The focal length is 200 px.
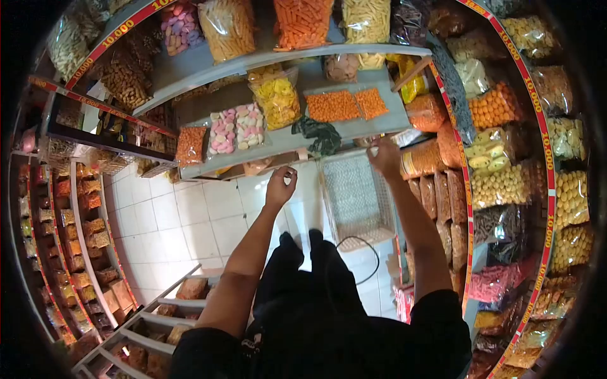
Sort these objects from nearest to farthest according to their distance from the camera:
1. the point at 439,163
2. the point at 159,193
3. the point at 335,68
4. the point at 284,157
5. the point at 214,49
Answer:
the point at 214,49, the point at 335,68, the point at 439,163, the point at 284,157, the point at 159,193

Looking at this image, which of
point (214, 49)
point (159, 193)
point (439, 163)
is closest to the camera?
point (214, 49)

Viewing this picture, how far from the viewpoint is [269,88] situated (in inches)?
23.07

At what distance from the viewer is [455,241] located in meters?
0.674

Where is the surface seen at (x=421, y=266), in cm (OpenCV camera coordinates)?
(24.3, 16.7, 32.7)

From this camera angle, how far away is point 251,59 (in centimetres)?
45.3

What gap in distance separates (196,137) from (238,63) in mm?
380

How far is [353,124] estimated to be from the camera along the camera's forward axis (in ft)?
2.606

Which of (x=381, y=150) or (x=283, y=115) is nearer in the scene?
(x=381, y=150)

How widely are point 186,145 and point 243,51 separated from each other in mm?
463

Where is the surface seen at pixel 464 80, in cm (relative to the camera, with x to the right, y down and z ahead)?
(57.5, -38.1, 44.1)

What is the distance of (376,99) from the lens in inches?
29.59

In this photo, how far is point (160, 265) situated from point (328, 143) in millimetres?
1644

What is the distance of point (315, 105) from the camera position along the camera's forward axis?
0.759 m

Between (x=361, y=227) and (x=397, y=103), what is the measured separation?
881 millimetres

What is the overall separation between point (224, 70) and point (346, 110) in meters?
0.497

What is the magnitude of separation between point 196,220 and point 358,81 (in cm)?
141.0

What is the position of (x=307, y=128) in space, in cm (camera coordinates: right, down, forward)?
(1.1, -22.6, 74.3)

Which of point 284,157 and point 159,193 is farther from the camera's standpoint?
point 159,193

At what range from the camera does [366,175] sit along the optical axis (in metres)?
1.362

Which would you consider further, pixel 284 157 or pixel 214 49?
pixel 284 157

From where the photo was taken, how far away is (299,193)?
1.367 meters

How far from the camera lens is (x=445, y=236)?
0.746 meters
